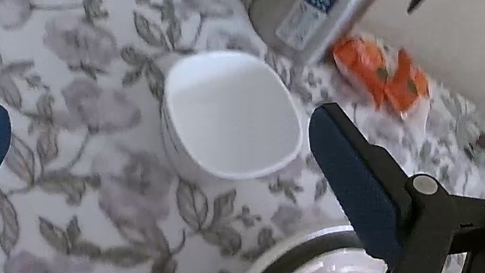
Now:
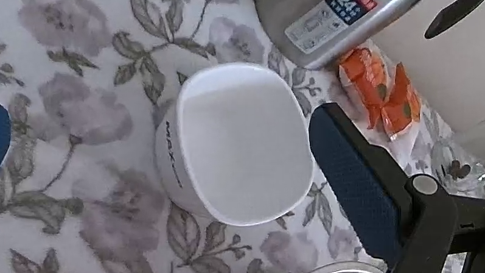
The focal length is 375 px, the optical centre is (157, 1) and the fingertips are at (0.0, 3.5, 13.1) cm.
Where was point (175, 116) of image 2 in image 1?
[166, 100]
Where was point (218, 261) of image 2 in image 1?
[229, 230]
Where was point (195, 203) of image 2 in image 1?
[193, 168]
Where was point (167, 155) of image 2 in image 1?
[168, 136]
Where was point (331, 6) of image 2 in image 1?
out of view
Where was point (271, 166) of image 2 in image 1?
[257, 131]
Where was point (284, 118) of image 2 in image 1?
[266, 93]
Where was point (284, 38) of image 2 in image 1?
[276, 38]
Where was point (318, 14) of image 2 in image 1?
[298, 10]
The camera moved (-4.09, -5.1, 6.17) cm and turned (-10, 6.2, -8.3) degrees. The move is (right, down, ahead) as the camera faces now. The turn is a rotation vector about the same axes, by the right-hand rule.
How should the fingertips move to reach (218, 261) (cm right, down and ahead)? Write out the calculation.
Match in image 1: (229, 230)
Lens distortion: too large to triangulate
Depth by eye ≈ 22.3 cm
Right of the camera ≈ 4.5 cm
Down from the camera ≈ 19.0 cm
Offset = (right, down, depth) - fingertips = (4.5, 19.0, 22.3) - (0.0, 3.5, 13.1) = (4.5, 15.5, 9.2) cm
If I closed now, would that point be between the fingertips? no
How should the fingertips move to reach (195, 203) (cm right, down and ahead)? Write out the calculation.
Match in image 1: (193, 168)
Lens distortion: too large to triangulate
Depth by eye ≈ 20.2 cm
Right of the camera ≈ 2.3 cm
Down from the camera ≈ 12.2 cm
Offset = (right, down, depth) - fingertips = (2.3, 12.2, 20.2) - (0.0, 3.5, 13.1) = (2.3, 8.7, 7.1) cm
If I closed now, would that point be between the fingertips? no
